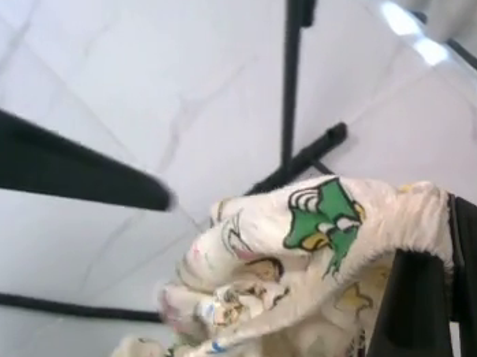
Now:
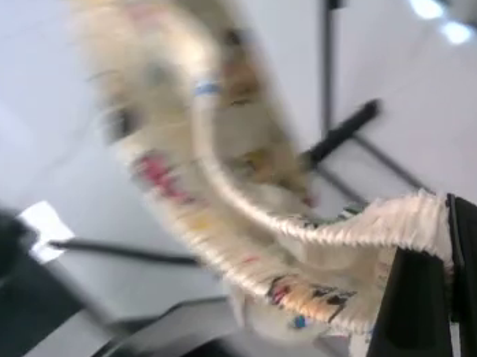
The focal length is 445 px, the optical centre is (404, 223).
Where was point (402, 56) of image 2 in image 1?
[372, 75]
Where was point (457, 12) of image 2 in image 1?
[433, 30]
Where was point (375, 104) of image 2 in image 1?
[339, 129]
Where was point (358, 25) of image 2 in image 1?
[325, 36]
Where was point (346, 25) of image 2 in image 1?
[311, 38]
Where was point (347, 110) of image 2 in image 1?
[309, 136]
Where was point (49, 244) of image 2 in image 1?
out of view
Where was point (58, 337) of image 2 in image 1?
out of view
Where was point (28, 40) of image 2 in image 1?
out of view
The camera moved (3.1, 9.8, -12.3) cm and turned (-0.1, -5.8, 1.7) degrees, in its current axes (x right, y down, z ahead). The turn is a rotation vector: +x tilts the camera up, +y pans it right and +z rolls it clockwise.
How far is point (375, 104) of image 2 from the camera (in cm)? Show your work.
Same point in image 1: (339, 129)
Lens distortion: small
With the camera's turn undone = (339, 129) rotated by (0.1, 5.8, -1.7) degrees = (382, 130)
Parallax in y = 130 - 104 = 26 px
Pixels from centre = 130 - 223 = -93 px
Depth = (focal length × move down - pixels from centre × move ahead) / parallax = (445 × 9.8 - (-93) × (-12.3)) / 26 = (4361 - 1143.9) / 26 = 3217.1 / 26 = 123.7 cm
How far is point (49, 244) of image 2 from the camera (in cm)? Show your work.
Same point in image 1: out of view, so can't triangulate
Depth ≈ 95.9 cm
